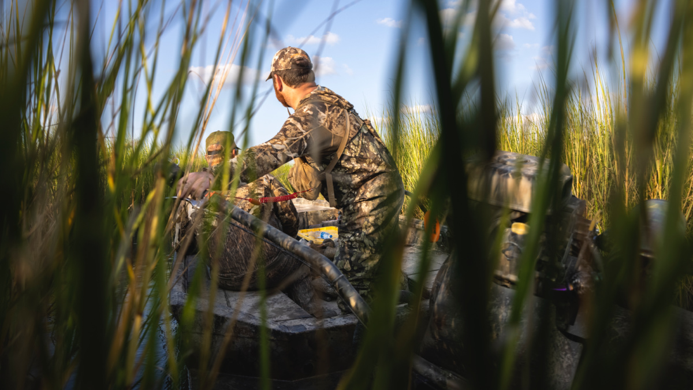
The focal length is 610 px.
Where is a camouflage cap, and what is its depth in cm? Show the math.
Location: (287, 60)
Edges: (271, 65), (308, 55)
Span in pixels = √((308 − 271)² + (65 − 55)²) = 38 px
True span ≈ 17.1 cm
Distance from the camera = focal length × true span ÷ span in pixels = 610 × 17.1 ÷ 38 = 274.5 cm
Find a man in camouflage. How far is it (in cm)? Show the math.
Location: (349, 174)
Edges: (276, 55), (369, 297)
Span in pixels = √((369 − 276)² + (297 − 55)²) = 259 px
True span ≈ 118.1 cm
Distance from the camera = focal length × true span ÷ span in pixels = 610 × 118.1 ÷ 259 = 278.2 cm
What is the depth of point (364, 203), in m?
2.822
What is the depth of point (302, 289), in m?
3.032
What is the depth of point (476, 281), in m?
0.844
